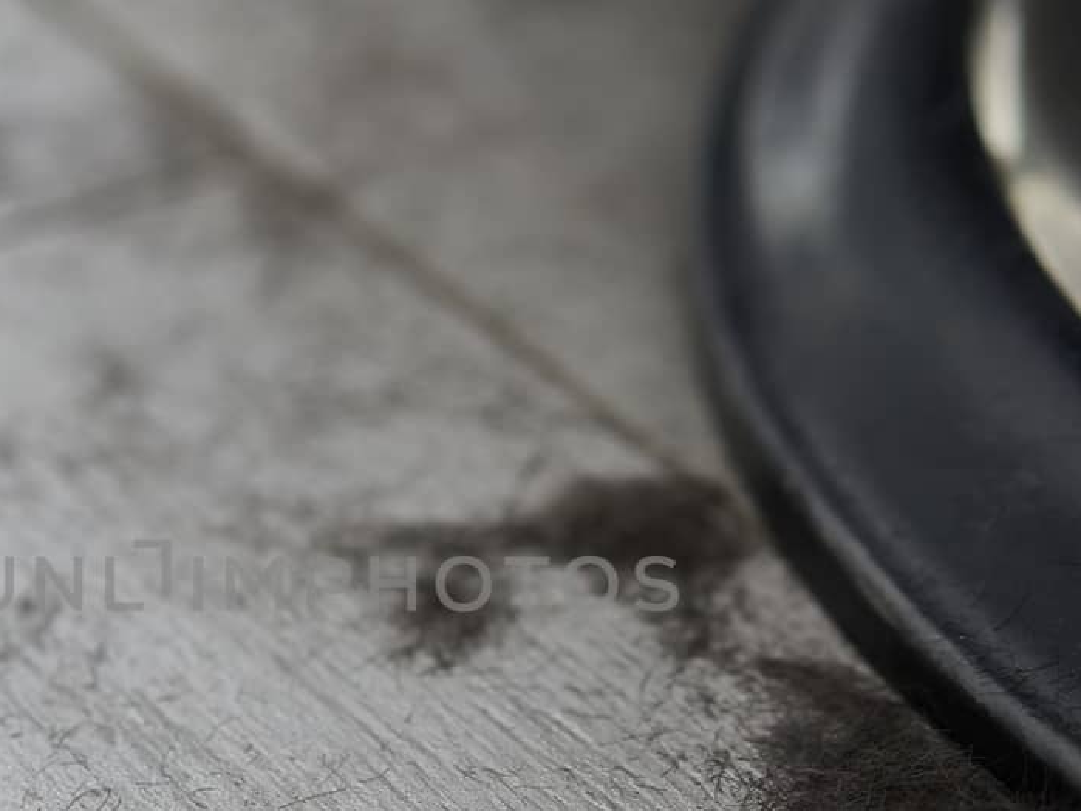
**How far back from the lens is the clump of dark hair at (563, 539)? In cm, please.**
60.7 centimetres.

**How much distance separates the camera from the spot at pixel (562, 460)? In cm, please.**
63.0 centimetres.

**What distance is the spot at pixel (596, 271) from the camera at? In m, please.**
0.687 metres.

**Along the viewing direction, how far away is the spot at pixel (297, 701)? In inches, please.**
22.5 inches.

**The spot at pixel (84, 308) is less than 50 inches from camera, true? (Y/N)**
Y.

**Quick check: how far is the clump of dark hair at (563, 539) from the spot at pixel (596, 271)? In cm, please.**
10.1 centimetres.

